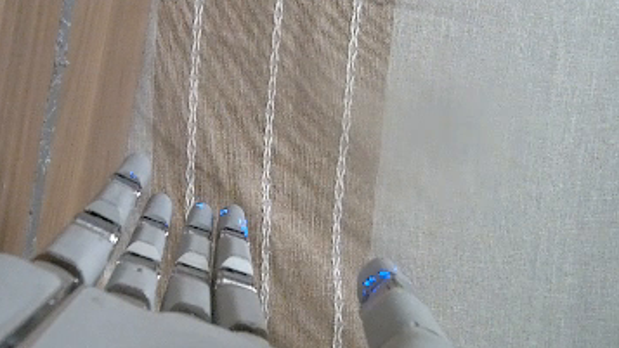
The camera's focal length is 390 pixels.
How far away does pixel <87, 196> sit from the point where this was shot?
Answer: 32.9 centimetres.
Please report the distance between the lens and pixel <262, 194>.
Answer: 52.5 centimetres.
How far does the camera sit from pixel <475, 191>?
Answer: 60.9 centimetres.
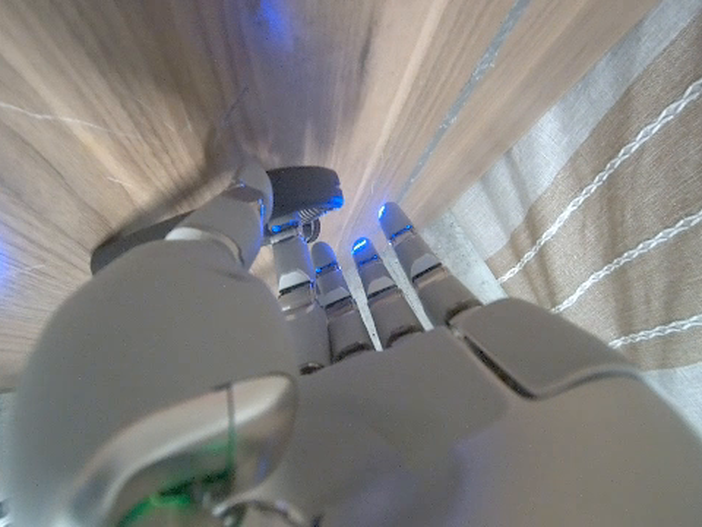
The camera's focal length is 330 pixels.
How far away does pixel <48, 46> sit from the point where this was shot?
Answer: 9.6 centimetres.
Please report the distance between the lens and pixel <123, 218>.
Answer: 17.8 centimetres.
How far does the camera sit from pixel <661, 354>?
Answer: 49.7 centimetres.
